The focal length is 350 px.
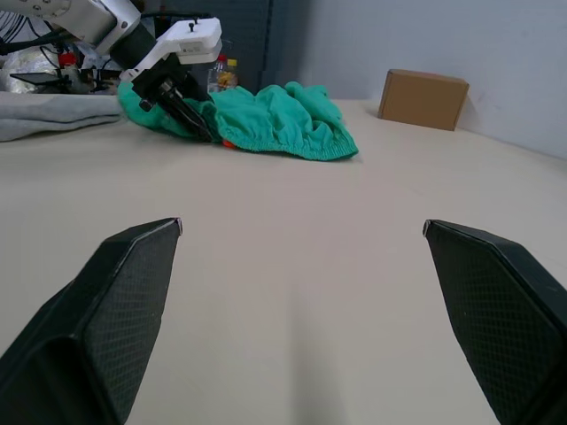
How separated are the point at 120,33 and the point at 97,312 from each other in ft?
1.195

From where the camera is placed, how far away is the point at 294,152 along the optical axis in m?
0.410

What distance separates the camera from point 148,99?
0.368 metres

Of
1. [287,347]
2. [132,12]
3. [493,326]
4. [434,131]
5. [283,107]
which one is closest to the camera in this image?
[493,326]

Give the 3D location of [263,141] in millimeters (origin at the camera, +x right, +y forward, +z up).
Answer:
(-24, 421, 82)

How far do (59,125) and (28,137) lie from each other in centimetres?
3.3

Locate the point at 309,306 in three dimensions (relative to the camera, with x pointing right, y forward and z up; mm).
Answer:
(14, 183, -52)

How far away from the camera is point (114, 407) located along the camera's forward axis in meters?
0.062

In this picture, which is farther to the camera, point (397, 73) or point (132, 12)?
point (397, 73)

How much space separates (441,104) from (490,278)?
71.6cm

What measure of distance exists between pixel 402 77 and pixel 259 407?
689 millimetres

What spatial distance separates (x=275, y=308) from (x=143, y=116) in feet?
1.190

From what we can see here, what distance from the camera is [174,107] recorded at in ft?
1.255

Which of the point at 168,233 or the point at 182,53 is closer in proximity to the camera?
the point at 168,233

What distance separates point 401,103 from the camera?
0.702 metres

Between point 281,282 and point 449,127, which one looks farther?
point 449,127

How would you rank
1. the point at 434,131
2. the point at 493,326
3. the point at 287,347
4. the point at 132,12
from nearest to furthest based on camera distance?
1. the point at 493,326
2. the point at 287,347
3. the point at 132,12
4. the point at 434,131

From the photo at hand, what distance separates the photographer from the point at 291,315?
0.177m

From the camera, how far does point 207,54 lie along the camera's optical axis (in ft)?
1.155

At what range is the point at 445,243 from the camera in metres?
0.091

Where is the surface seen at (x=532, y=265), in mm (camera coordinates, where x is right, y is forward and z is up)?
(48, 66, -11)

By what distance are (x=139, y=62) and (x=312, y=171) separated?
21.0 cm

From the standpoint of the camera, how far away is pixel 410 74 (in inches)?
27.05
